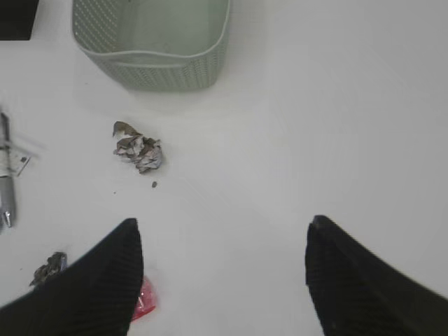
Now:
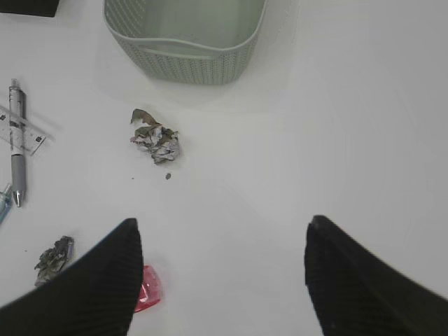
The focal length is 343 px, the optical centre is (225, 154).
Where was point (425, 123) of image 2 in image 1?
[400, 109]
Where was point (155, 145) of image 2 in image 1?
[138, 155]
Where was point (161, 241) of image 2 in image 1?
[151, 248]
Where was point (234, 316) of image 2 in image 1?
[229, 315]
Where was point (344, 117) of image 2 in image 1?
[321, 110]
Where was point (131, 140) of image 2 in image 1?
[114, 152]
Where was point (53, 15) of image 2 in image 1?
[28, 38]
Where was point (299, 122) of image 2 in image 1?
[278, 119]
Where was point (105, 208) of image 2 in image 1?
[94, 222]
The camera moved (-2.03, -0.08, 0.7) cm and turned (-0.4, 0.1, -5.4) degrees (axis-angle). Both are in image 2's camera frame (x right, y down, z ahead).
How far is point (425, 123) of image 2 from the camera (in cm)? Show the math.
Same point in image 1: (400, 109)
Lens distortion: small
Corrected for the turn = (400, 109) rotated by (0.4, -0.1, 5.4) degrees = (403, 123)
Parallax in x = 403 - 425 = -22 px
Pixels from centre = 403 - 225 = 178 px
Depth = (focal length × move right - pixels from centre × move ahead) / parallax = (343 × (-2.03) - 178 × 0.7) / (-22) = (-696.29 - 124.6) / (-22) = -820.89 / (-22) = 37.3 cm
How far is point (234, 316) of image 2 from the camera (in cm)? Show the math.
Same point in image 1: (229, 315)
Lens distortion: small
Corrected for the turn = (229, 315) rotated by (0.4, -0.1, 5.4) degrees = (213, 312)
Parallax in x = 213 - 234 = -21 px
Pixels from centre = 213 - 225 = -12 px
Depth = (focal length × move right - pixels from centre × move ahead) / parallax = (343 × (-2.03) - (-12) × 0.7) / (-21) = (-696.29 - (-8.4)) / (-21) = -687.89 / (-21) = 32.8 cm
